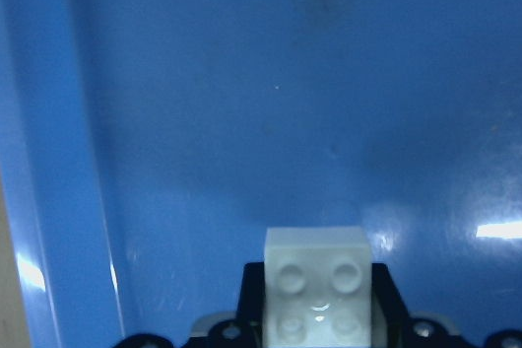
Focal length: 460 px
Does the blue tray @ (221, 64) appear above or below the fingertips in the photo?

Above.

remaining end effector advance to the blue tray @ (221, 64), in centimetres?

Approx. 1.8 cm.

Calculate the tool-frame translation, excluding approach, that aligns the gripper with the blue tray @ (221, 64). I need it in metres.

Left: 0.036 m, up: 0.078 m.

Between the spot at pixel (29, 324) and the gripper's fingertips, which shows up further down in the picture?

The spot at pixel (29, 324).

